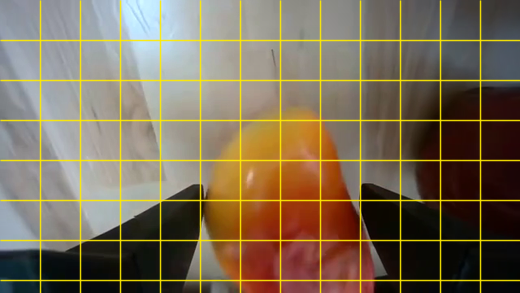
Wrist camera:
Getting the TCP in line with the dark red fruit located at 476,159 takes 2.7 inches to the right and 0.8 inches up.
